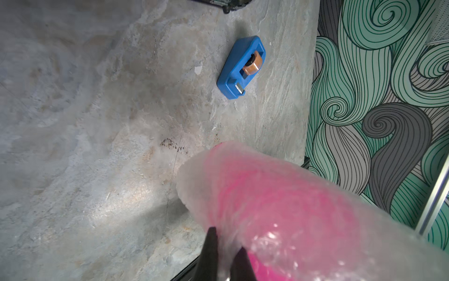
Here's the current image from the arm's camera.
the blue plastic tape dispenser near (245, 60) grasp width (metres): 0.065
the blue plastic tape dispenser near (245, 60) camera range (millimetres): 306
